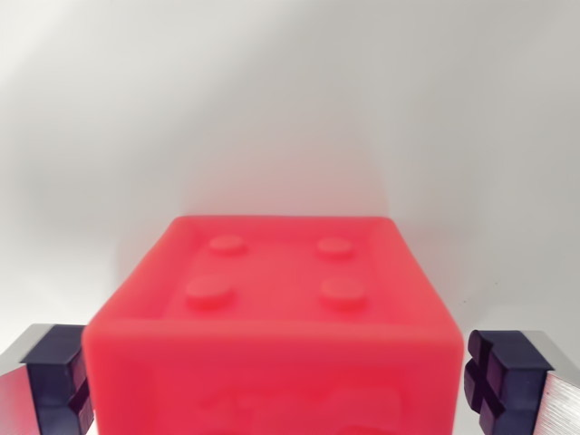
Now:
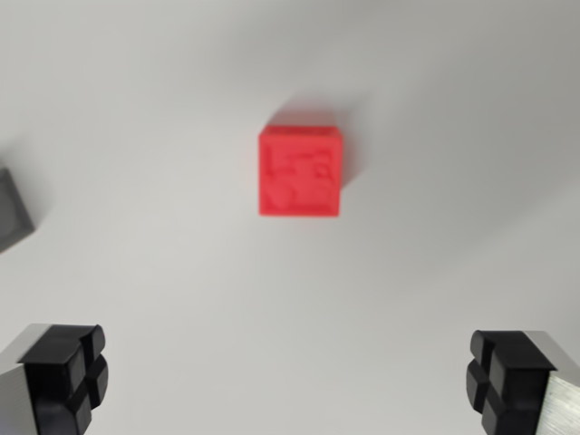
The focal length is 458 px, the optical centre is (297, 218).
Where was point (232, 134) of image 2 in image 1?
[79, 245]
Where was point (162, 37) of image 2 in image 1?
out of view
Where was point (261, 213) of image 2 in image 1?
out of view
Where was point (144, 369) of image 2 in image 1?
out of view
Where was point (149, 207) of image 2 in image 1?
out of view
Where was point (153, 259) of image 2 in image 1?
out of view
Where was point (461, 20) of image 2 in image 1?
out of view
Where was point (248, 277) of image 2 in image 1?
out of view
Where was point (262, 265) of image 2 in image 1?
out of view
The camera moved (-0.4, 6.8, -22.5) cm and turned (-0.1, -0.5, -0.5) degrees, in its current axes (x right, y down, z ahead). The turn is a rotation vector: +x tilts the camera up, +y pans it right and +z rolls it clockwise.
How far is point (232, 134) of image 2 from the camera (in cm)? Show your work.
In image 1: (79, 245)
Lens distortion: small
Corrected for the turn = (79, 245) rotated by (0.1, 0.5, 0.5) degrees = (84, 242)
Disparity in x = 84 - 232 = -148 px
Pixels from centre = 84 - 297 = -213 px
Depth = (focal length * move right - pixels from centre * move ahead) / disparity = (458 * (-0.4) - (-213) * (-22.5)) / (-148) = (-183.2 - 4792.5) / (-148) = -4975.7 / (-148) = 33.6 cm
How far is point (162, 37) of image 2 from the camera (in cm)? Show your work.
In image 1: out of view, so can't triangulate
Estimated depth ~ 32.0 cm
